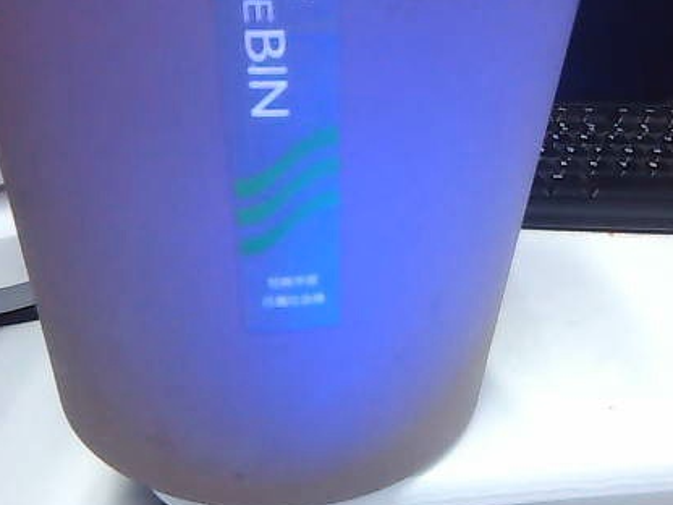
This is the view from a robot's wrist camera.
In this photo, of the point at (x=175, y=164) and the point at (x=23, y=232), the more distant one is the point at (x=23, y=232).
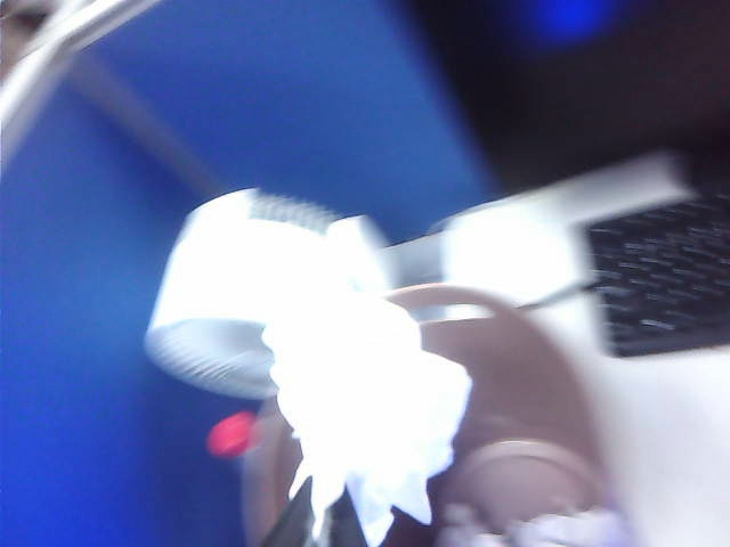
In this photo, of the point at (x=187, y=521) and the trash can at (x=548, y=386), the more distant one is the point at (x=187, y=521).
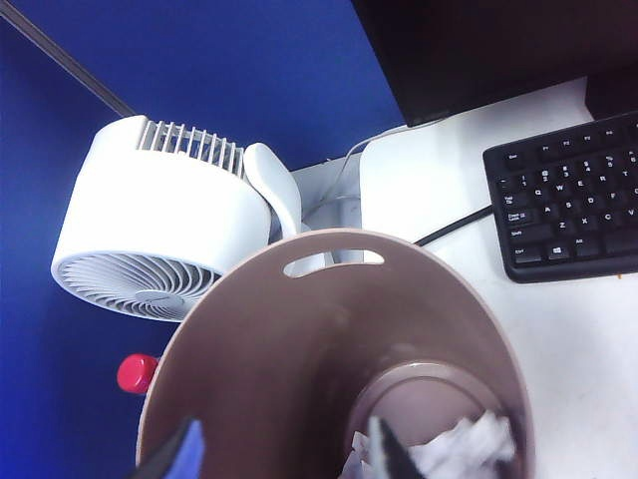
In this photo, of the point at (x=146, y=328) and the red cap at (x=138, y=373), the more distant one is the point at (x=146, y=328).
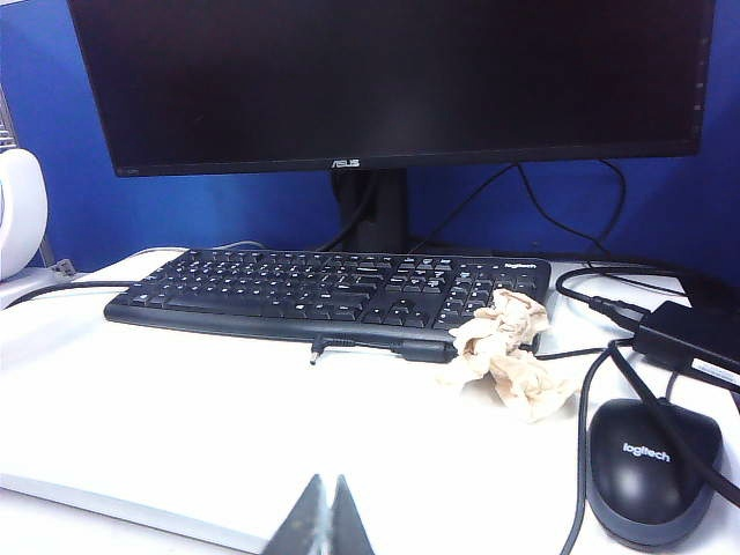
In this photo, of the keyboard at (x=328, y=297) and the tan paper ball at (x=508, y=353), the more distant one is the keyboard.
